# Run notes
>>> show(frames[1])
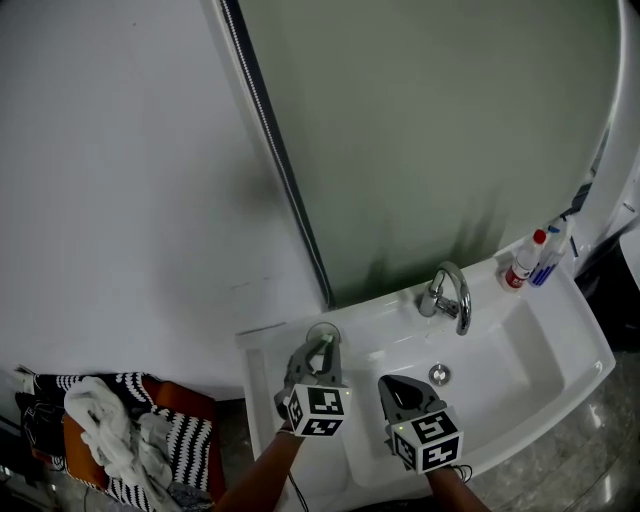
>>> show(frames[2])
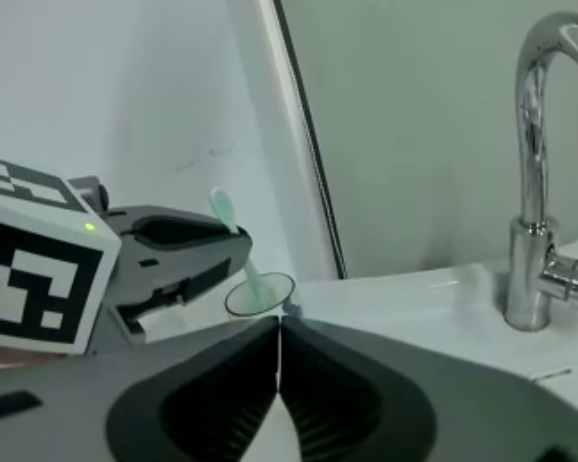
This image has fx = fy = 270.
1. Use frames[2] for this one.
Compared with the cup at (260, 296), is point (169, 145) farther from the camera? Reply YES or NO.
YES.
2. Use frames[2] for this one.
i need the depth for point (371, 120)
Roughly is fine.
Roughly 41 cm.
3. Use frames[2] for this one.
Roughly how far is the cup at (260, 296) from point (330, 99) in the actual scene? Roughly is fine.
Roughly 34 cm.
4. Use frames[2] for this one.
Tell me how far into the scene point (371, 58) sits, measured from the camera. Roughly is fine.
Roughly 38 cm.
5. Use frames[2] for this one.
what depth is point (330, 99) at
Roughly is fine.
Roughly 42 cm.
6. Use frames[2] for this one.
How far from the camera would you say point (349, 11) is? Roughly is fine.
Roughly 36 cm.
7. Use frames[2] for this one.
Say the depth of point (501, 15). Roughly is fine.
Roughly 29 cm.
